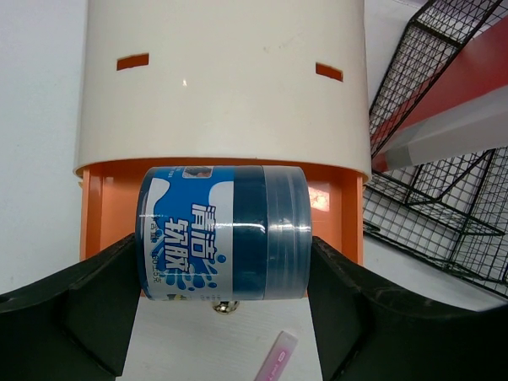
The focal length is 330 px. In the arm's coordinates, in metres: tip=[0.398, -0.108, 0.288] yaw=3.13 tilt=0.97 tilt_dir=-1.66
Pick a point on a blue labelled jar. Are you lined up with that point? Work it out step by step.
Blue labelled jar: at (224, 232)
Where the gripper would land if lowered vertically: (224, 242)
Gap right in the picture ≈ -0.002 m
Gap up in the picture ≈ 0.005 m
Picture right, in the arm's axes = (cos(yaw), sin(yaw)) = (cos(3.13), sin(3.13)) = (-1.000, 0.012)
Picture up, in the arm's axes = (-sin(yaw), cos(yaw)) = (-0.012, -1.000)
Move = gap right × picture right + gap up × picture up = -0.002 × (-1.000, 0.012) + 0.005 × (-0.012, -1.000) = (0.002, -0.005) m
Goal = tip + move = (0.398, -0.108) + (0.002, -0.005) = (0.400, -0.113) m
Distance to move = √(0.002² + (-0.005)²) = 0.005 m
Lined up (within 0.02 m)? 0.005 < 0.02, so yes
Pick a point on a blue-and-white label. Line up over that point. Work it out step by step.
Blue-and-white label: at (189, 206)
Where the gripper would land if lowered vertically: (224, 242)
Gap right in the picture ≈ -0.015 m
Gap up in the picture ≈ 0.015 m
Picture right, in the arm's axes = (cos(yaw), sin(yaw)) = (cos(3.13), sin(3.13)) = (-1.000, 0.012)
Picture up, in the arm's axes = (-sin(yaw), cos(yaw)) = (-0.012, -1.000)
Move = gap right × picture right + gap up × picture up = -0.015 × (-1.000, 0.012) + 0.015 × (-0.012, -1.000) = (0.015, -0.015) m
Goal = tip + move = (0.398, -0.108) + (0.015, -0.015) = (0.413, -0.123) m
Distance to move = √(0.015² + (-0.015)²) = 0.021 m
Already lined up (within 0.02 m)? 0.021 ≥ 0.02, so no
